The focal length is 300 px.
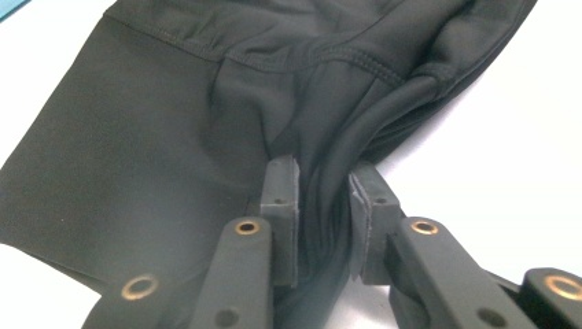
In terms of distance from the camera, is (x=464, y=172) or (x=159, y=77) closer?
(x=464, y=172)

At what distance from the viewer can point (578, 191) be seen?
115 millimetres

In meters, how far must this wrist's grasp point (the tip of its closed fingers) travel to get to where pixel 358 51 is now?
0.053

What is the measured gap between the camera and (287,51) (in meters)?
0.168

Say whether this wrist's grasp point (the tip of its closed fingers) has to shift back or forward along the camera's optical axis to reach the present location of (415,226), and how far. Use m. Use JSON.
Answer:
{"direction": "back", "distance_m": 0.042}

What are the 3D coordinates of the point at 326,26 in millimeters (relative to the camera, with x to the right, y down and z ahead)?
(21, -81, 175)

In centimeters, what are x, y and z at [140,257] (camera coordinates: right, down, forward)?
(-6.5, 4.0, 12.9)

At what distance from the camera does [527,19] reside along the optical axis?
0.496ft

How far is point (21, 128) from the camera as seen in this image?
179 millimetres

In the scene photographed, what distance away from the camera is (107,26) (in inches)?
7.75

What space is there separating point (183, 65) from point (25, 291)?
5.56 inches

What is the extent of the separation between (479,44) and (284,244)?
109 millimetres

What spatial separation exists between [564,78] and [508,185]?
0.060 meters

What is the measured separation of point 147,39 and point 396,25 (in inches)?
5.90

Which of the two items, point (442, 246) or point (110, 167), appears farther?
point (110, 167)

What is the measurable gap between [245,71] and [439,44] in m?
0.099

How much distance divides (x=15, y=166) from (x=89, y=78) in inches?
2.53

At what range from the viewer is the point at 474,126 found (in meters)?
0.135

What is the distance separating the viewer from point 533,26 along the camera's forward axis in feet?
0.488

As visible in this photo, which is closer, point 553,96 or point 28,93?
point 553,96

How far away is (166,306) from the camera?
53mm

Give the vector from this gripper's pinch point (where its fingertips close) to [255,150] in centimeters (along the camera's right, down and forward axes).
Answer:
(-2.6, -1.3, 3.4)

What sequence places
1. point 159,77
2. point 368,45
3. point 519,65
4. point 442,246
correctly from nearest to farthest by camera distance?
point 442,246 → point 368,45 → point 519,65 → point 159,77

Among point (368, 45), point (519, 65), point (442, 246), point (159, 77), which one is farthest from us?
point (159, 77)

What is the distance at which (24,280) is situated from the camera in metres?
0.142

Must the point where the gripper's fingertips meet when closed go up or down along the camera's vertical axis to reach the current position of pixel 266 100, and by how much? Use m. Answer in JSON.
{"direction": "up", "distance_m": 0.039}

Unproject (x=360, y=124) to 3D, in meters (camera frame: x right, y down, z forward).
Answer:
(0.024, -0.014, 0.101)
